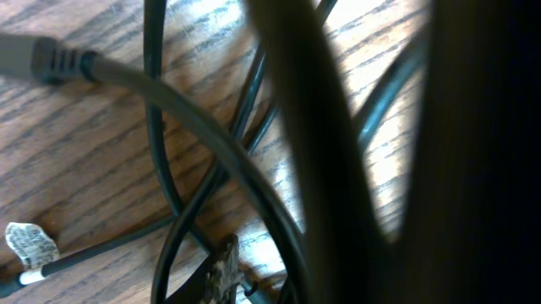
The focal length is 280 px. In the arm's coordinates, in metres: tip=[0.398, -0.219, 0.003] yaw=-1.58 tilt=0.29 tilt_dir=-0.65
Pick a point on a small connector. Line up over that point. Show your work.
Small connector: at (36, 59)
Going straight down, the gripper lands at: (264, 236)
Gap right in the image ~ -0.064 m
Gap up in the image ~ 0.061 m
Image right, in the arm's axes = (cos(yaw), sin(yaw)) = (cos(-1.58), sin(-1.58)) = (-0.009, -1.000)
Image up, in the arm's axes = (-sin(yaw), cos(yaw)) = (1.000, -0.009)
Move = gap right * image right + gap up * image up = -0.064 * (-0.009, -1.000) + 0.061 * (1.000, -0.009) = (0.062, 0.063) m
Goal = tip + move = (0.398, -0.219) + (0.062, 0.063) = (0.460, -0.156) m
Distance to move = sqrt(0.062**2 + 0.063**2) = 0.088 m
Already lined up (within 0.02 m)? 0.088 >= 0.02, so no
